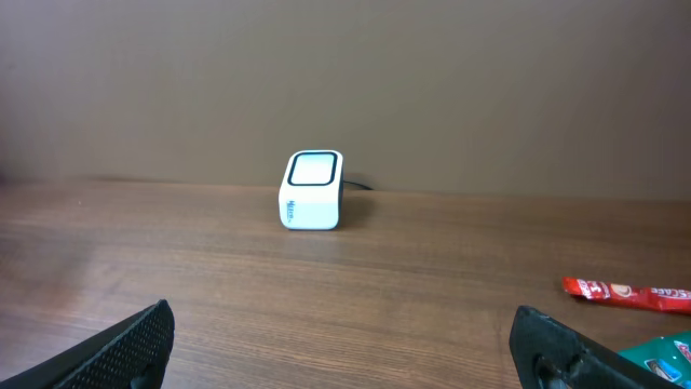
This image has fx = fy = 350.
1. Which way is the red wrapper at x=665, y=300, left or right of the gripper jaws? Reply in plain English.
With the gripper as reference, the red wrapper at x=665, y=300 sits to the right.
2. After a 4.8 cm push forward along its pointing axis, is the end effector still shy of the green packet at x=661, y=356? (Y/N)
Y
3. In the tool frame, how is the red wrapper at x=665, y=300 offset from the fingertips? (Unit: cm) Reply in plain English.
In the end effector's own frame, reaching the red wrapper at x=665, y=300 takes a move of 31.8 cm right, 16.8 cm down and 19.9 cm forward.
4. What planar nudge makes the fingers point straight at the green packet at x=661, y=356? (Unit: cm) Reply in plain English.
Getting the TCP in line with the green packet at x=661, y=356 takes 22.9 cm right and 13.9 cm down.
